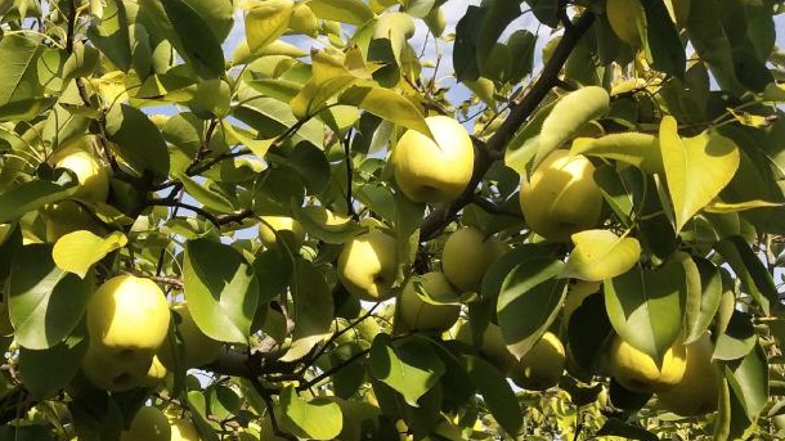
Question: Find the distance between point <709, 106> and the camera.
Answer: 115.9cm

Question: More than 50cm between the camera and the thick branch near <508, 129>? (Y/N)
Answer: Y

Question: In the actual world, the thick branch near <508, 129> is how far from the pale yellow fruit near <561, 197>?
Answer: 17.0cm

Question: distance camera point <243, 115>
Answer: 112.9cm

Question: Is the pale yellow fruit near <561, 197> more distant from the camera than 200cm? (Y/N)
Answer: N

